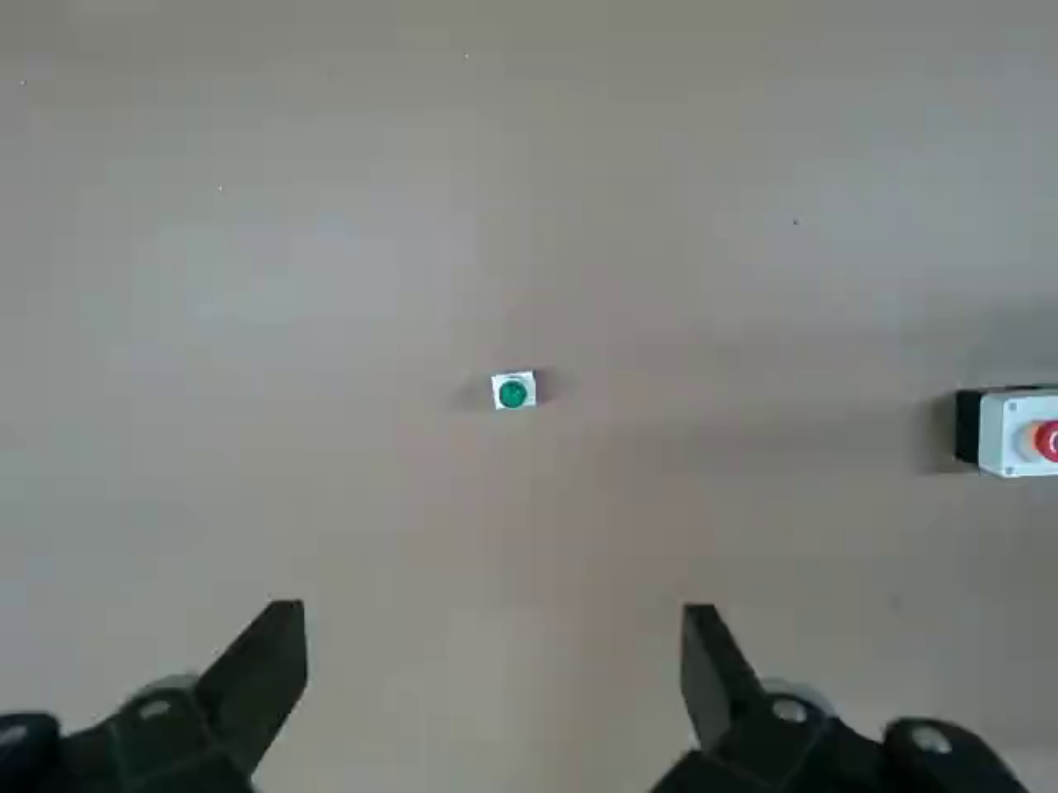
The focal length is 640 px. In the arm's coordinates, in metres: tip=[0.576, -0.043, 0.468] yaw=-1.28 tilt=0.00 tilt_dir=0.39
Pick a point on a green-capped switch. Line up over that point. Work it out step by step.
Green-capped switch: at (513, 387)
Going straight down, the gripper lands at: (530, 403)
Offset right in the picture ≈ -0.014 m
Offset up in the picture ≈ 0.016 m
Picture right, in the arm's axes = (cos(yaw), sin(yaw)) = (cos(-1.28), sin(-1.28)) = (0.287, -0.958)
Picture up, in the arm's axes = (-sin(yaw), cos(yaw)) = (0.958, 0.287)
Move = offset right * picture right + offset up * picture up = -0.014 * (0.287, -0.958) + 0.016 * (0.958, 0.287) = (0.011, 0.018) m
Target = tip + move = (0.576, -0.043) + (0.011, 0.018) = (0.587, -0.025) m
Length of the move = sqrt(0.011^2 + 0.018^2) = 0.021 m
Lined up before the move (within 0.02 m)? 0.021 >= 0.02, so no
